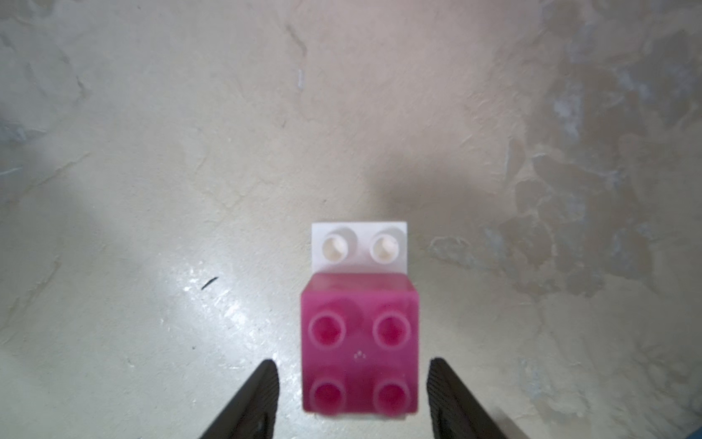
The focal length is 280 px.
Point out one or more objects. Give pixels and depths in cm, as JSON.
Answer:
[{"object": "white brick", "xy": [359, 244], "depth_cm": 9.1}, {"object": "pink brick", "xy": [359, 348], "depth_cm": 7.4}]

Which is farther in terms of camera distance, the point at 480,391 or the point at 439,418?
the point at 480,391

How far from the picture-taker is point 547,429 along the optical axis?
15.4 centimetres

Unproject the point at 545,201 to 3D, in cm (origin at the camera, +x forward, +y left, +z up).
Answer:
(14.8, -10.3, 0.9)

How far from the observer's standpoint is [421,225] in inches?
5.95

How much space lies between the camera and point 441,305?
15.3cm

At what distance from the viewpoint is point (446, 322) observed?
0.15 metres

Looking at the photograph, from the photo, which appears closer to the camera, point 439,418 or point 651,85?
point 439,418

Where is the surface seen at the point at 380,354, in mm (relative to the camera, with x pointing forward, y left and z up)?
(74, -8, -33)

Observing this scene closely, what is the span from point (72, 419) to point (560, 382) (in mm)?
274

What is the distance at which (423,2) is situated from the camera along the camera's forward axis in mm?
146

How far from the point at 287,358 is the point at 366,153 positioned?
114mm

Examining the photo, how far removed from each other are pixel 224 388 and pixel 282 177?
0.12 metres

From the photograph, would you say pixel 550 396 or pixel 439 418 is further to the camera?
pixel 550 396

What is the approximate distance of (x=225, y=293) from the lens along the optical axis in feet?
0.51

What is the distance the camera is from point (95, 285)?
0.16 m

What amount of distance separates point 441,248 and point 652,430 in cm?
14.7

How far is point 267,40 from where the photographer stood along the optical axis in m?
0.15
